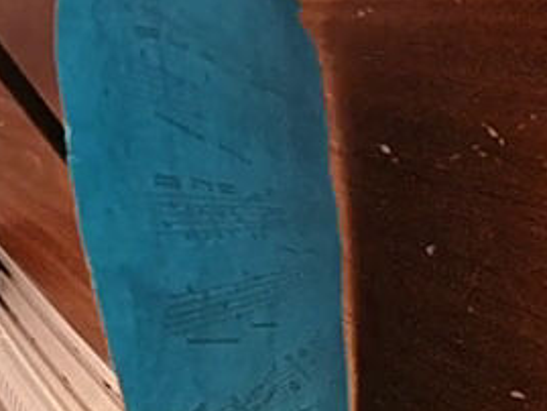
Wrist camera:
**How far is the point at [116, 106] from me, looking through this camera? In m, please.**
0.101 m

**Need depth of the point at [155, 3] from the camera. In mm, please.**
115 mm

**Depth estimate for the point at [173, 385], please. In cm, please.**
10.5 cm

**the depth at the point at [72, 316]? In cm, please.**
47.3 cm

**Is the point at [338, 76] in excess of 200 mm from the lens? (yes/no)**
yes

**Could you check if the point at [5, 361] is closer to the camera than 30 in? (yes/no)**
yes

